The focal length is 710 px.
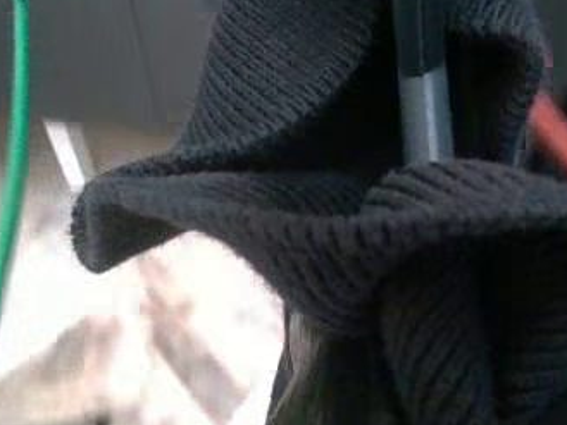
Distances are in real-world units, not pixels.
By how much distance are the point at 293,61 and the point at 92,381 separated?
0.956m

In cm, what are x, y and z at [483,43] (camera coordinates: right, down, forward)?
(2.2, -1.9, 7.7)

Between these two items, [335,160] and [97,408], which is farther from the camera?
[97,408]

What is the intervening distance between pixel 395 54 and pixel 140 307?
102.3cm

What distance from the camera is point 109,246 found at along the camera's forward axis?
92 millimetres

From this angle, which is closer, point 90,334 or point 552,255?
point 552,255

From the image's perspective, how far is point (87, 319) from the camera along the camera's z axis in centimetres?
105.5

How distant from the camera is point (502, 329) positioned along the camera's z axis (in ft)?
0.205

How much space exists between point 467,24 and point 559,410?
41mm

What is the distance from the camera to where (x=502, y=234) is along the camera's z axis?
59 millimetres

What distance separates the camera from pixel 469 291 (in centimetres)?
6.0

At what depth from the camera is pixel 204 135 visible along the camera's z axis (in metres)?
0.085

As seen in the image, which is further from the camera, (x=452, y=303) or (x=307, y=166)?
(x=307, y=166)

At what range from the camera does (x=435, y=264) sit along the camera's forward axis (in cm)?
5.9

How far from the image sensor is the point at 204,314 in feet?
3.428

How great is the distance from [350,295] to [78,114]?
1.055 metres

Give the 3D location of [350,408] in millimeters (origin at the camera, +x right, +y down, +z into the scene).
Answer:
(6, 17, 60)
